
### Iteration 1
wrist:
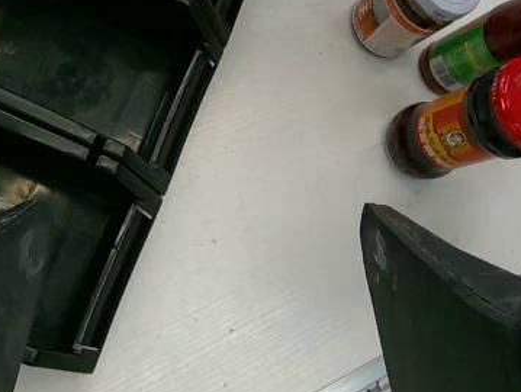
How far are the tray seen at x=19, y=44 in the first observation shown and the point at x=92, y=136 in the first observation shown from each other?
Roughly 12.2 cm
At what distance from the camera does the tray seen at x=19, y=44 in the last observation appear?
Roughly 38.8 cm

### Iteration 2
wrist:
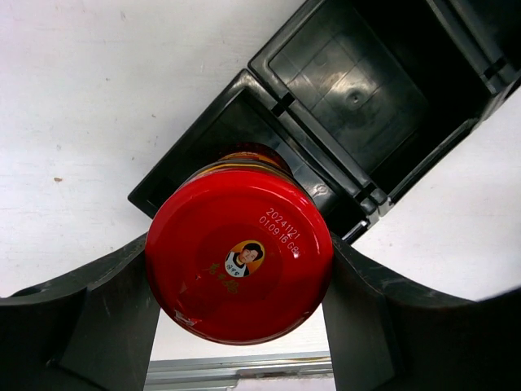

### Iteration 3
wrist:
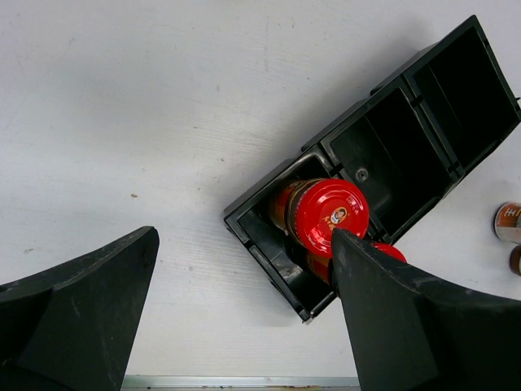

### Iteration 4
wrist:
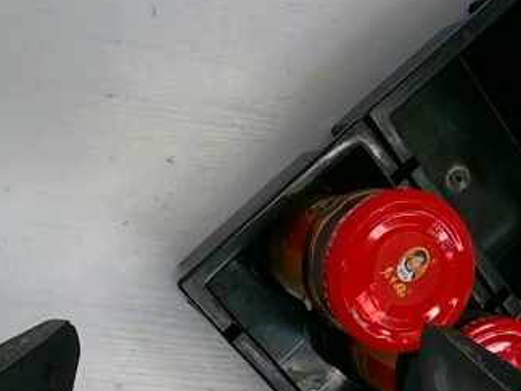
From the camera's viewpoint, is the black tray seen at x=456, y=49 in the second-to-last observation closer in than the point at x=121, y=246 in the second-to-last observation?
No
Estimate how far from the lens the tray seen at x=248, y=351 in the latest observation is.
Roughly 29.1 cm
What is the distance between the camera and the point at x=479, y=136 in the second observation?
Roughly 31.6 cm
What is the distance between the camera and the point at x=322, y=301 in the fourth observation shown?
Roughly 25.6 cm
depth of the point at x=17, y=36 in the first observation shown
Roughly 38.8 cm
